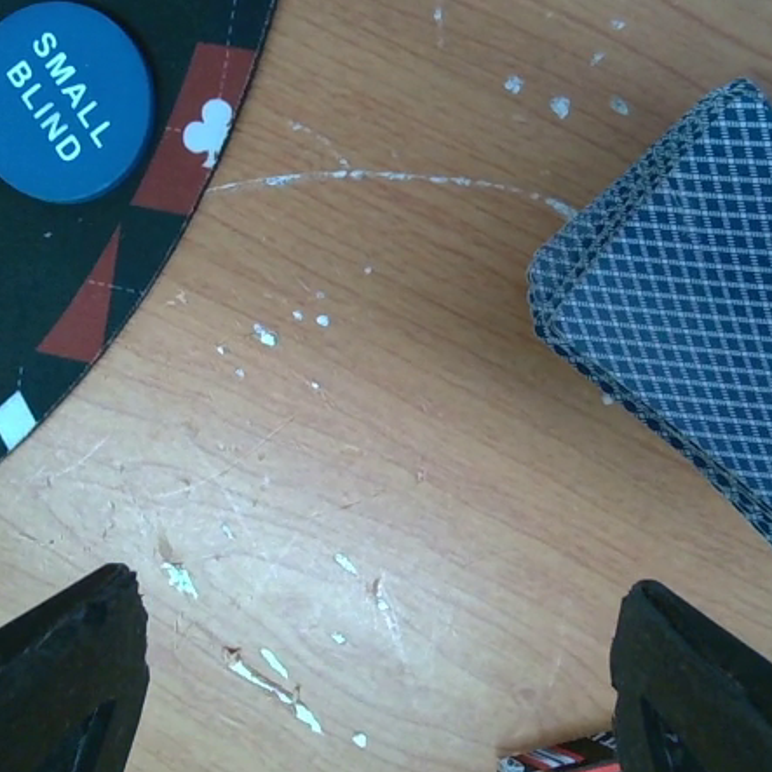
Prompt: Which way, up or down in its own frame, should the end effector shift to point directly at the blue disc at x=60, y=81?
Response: up

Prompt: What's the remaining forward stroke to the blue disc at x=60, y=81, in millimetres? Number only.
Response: 112

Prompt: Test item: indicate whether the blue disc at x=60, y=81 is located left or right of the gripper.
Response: left

